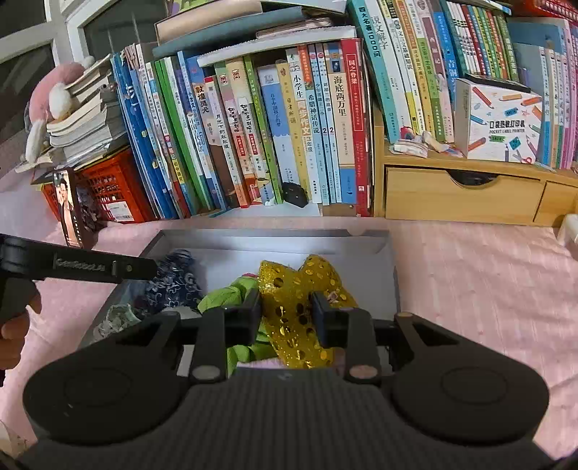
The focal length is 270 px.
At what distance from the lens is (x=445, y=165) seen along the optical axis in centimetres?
27.3

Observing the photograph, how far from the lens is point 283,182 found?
402mm

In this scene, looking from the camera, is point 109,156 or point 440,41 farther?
point 109,156

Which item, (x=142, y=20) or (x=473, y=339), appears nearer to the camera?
(x=473, y=339)

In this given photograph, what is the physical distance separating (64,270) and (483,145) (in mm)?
412

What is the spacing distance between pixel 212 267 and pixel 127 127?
0.840 feet

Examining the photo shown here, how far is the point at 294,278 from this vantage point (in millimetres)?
148

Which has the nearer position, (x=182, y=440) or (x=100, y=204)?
(x=182, y=440)

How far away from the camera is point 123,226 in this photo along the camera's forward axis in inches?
16.36

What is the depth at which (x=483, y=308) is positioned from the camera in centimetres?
20.3

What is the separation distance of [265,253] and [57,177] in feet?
1.37

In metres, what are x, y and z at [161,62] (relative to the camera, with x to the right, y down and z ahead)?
(-0.172, -0.232, 0.287)

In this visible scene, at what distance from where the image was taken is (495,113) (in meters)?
0.22

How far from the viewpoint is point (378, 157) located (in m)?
0.30

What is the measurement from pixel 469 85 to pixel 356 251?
0.24 metres

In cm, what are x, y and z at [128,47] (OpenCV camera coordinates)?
(-21.4, -25.0, 25.5)

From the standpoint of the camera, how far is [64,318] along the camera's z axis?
270mm
